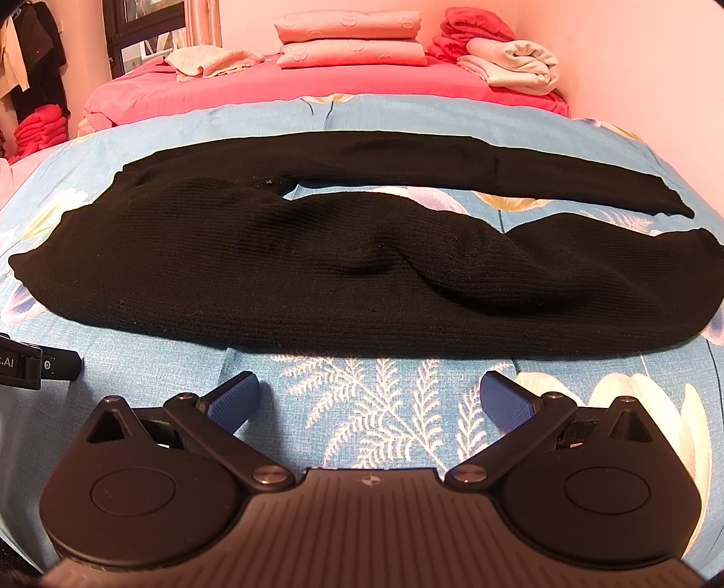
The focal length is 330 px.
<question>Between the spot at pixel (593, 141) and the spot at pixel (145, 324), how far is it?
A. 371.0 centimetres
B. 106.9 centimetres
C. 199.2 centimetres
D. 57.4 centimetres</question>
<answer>D</answer>
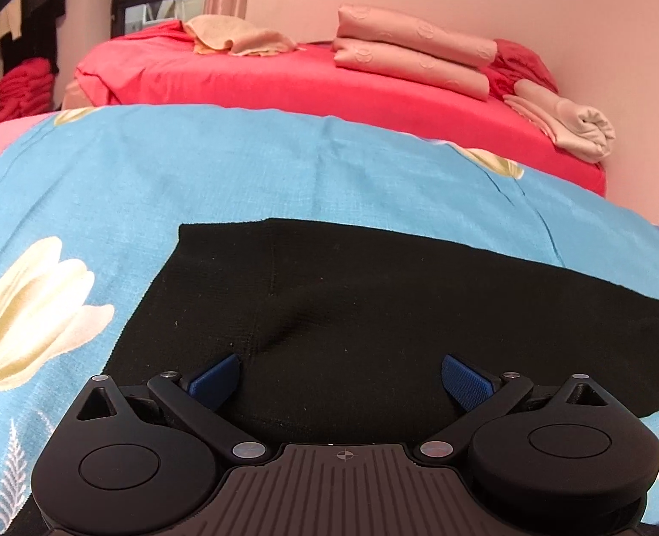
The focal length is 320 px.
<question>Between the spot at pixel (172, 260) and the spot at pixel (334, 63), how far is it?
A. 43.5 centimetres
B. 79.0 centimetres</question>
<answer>B</answer>
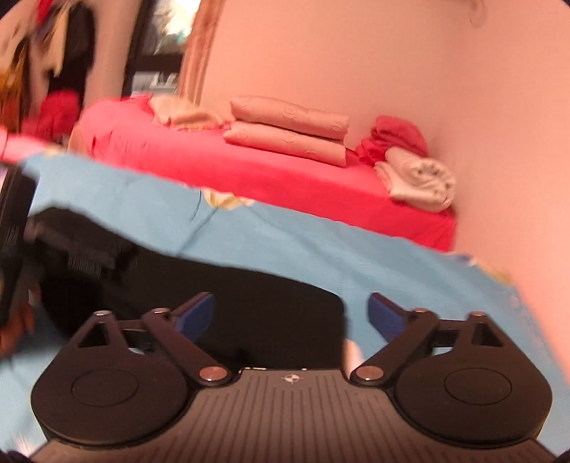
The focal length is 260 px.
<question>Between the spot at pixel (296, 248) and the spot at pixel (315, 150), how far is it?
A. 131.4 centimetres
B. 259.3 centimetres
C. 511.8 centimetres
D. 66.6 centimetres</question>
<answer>D</answer>
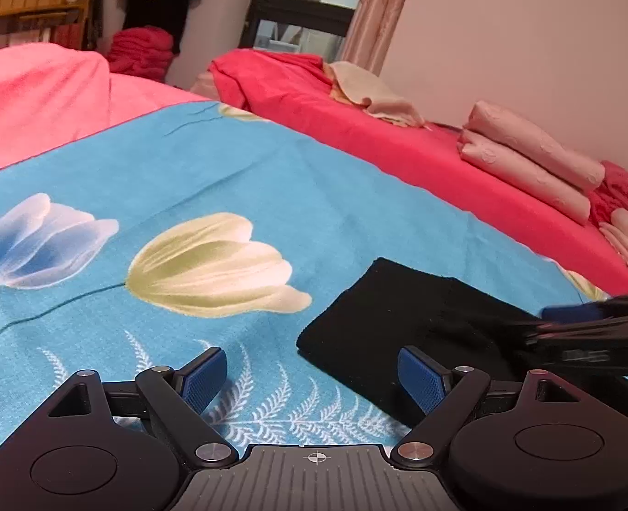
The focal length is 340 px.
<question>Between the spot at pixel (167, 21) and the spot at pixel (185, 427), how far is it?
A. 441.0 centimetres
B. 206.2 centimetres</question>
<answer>B</answer>
